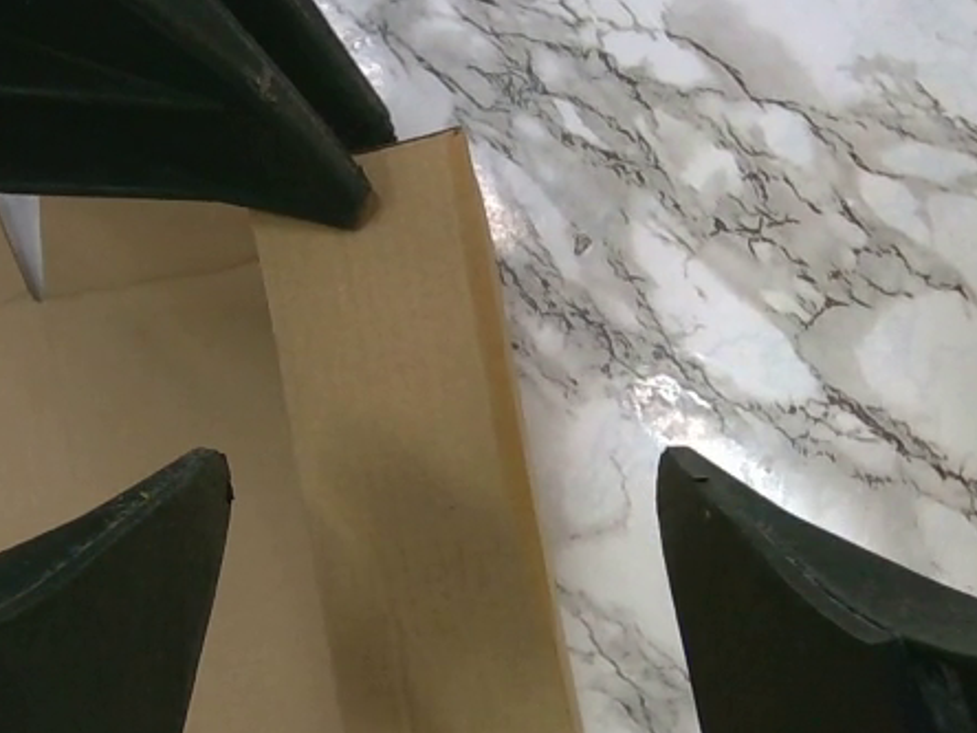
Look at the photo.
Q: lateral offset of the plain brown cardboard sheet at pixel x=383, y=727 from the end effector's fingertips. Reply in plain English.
The lateral shift required before the jaws line up with the plain brown cardboard sheet at pixel x=383, y=727 is 1.3 cm left.

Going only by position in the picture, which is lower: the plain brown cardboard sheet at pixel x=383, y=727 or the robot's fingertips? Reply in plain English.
The plain brown cardboard sheet at pixel x=383, y=727 is lower in the picture.

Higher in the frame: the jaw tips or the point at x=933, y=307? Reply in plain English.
The point at x=933, y=307 is higher in the frame.

